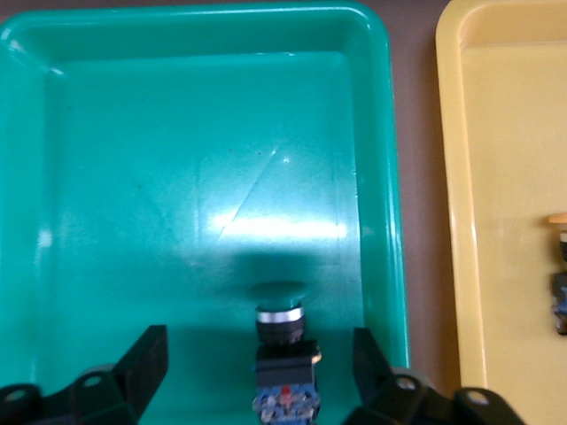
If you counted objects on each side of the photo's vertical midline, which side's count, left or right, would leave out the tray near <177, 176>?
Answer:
Right
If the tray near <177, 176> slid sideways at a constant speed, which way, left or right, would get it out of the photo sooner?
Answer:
Left
